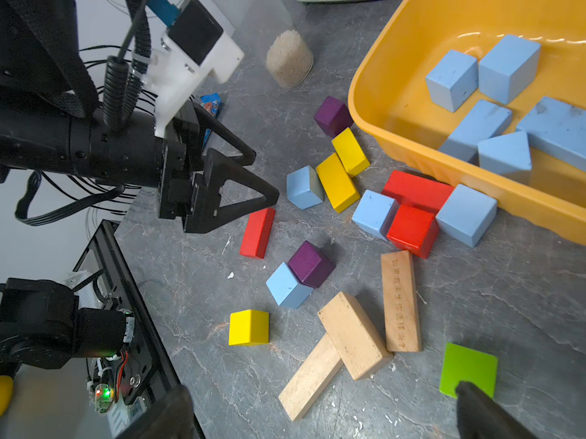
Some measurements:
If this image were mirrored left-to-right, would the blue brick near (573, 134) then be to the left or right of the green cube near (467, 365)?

Left

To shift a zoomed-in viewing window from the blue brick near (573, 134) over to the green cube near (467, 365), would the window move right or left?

Left

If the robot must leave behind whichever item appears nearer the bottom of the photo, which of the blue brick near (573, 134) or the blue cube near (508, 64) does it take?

The blue cube

